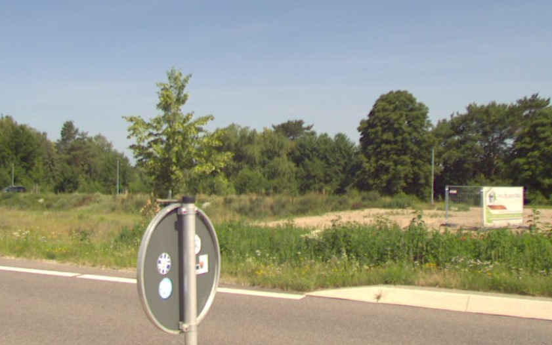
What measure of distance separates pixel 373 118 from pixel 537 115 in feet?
56.5

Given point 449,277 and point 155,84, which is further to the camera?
point 155,84

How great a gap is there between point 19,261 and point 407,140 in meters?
66.5

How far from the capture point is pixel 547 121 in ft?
235

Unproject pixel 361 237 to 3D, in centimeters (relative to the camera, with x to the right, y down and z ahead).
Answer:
(270, 202, 2150)

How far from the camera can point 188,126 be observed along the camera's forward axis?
12.8 meters

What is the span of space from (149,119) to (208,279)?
13.5 feet

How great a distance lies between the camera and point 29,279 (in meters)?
9.31

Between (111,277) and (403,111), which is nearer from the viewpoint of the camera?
(111,277)

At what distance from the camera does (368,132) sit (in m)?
76.8

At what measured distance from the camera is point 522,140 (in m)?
73.8

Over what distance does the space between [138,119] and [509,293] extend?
8.28 meters

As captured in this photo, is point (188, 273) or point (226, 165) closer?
point (188, 273)

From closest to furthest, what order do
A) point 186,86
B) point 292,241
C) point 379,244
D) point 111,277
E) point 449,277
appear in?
1. point 449,277
2. point 111,277
3. point 186,86
4. point 379,244
5. point 292,241

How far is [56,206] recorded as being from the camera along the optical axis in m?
72.5

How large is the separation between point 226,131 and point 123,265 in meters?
3.84

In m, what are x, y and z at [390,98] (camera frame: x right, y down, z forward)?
(13.08, -8.34, 77.91)

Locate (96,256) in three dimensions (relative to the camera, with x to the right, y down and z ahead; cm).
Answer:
(-353, 161, 1257)

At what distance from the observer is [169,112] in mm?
13778

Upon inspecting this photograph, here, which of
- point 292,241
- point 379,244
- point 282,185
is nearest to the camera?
point 379,244

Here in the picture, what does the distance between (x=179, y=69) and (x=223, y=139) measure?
65.4 inches

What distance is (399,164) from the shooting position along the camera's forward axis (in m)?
75.8

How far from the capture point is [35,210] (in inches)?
2850
